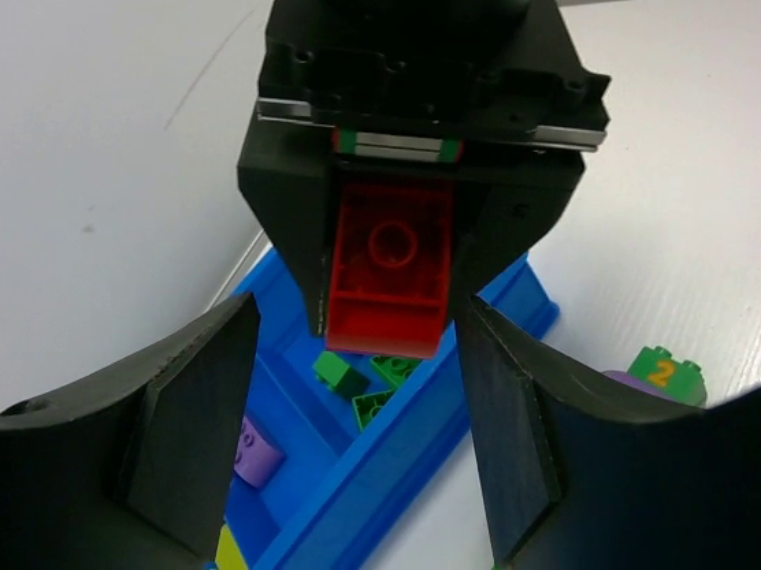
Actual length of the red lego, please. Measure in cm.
roughly 4.9 cm

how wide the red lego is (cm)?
roughly 3.2 cm

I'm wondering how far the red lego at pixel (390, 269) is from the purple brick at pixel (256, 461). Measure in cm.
roughly 31.7 cm

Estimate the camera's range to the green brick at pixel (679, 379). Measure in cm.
roughly 28.0 cm

